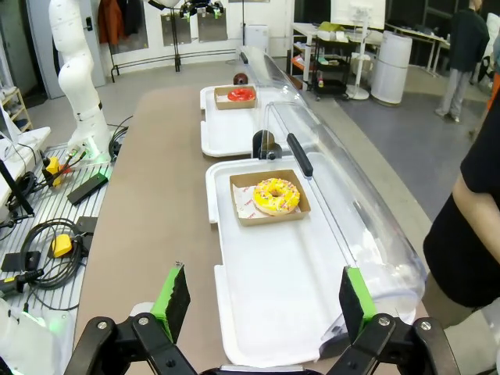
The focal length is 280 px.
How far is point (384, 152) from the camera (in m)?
2.280
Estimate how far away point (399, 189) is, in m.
1.942
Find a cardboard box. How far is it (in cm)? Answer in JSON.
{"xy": [252, 179], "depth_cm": 61.7}
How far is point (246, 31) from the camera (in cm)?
362.2
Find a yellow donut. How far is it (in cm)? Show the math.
Pixel: (276, 197)
Edges: (253, 196), (299, 196)
Size in pixels = 299 - 253 = 46 px
Physical size ≈ 9.1 cm
Distance from the camera = focal length * physical size / size in pixels = 280 * 9.1 / 46 = 55.4 cm
